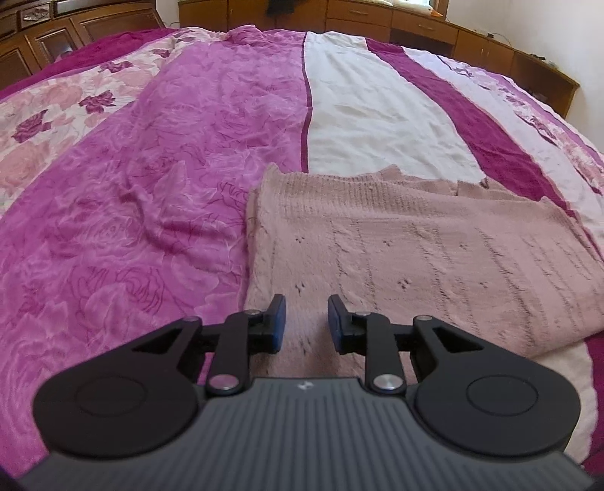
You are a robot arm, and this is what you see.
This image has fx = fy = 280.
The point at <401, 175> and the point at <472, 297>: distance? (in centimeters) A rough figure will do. 18 centimeters
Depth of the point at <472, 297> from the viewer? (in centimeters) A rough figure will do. 19 centimeters
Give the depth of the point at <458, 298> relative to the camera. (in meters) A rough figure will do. 0.19 meters
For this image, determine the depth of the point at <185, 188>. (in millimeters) 265 millimeters
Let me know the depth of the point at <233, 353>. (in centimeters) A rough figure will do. 7 centimeters
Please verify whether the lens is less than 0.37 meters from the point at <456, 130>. no
